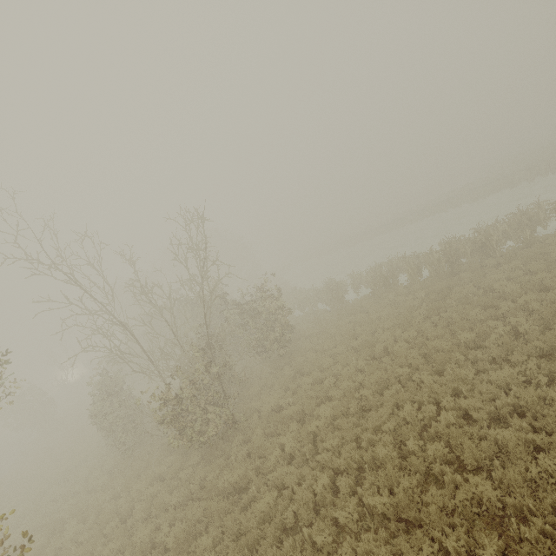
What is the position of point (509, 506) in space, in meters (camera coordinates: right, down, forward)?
(4.41, 4.36, 5.29)

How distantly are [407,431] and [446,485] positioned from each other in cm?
151

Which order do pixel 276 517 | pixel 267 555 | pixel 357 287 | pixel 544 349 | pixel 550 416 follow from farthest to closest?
pixel 357 287 → pixel 544 349 → pixel 276 517 → pixel 267 555 → pixel 550 416

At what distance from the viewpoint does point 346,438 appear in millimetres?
8688

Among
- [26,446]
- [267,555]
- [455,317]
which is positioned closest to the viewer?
[267,555]

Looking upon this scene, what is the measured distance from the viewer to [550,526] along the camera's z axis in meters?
4.87

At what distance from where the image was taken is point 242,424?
464 inches

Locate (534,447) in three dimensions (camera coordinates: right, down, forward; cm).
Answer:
(572, 378, 619)

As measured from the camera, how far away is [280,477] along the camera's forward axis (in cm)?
850

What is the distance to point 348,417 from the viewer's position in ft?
32.6

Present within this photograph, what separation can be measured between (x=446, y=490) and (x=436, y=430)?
166 cm

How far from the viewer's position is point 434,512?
17.8 feet

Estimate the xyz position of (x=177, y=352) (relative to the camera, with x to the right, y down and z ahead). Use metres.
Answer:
(-10.04, 7.44, 27.83)

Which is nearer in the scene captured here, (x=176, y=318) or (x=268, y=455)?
(x=268, y=455)

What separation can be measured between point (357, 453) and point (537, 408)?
470 cm

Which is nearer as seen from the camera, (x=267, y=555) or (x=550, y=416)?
(x=550, y=416)

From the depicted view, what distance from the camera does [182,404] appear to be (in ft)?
34.3

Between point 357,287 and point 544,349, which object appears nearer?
point 544,349

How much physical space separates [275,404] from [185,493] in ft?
15.0

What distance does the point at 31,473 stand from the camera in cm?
1897

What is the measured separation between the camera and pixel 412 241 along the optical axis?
33625 mm
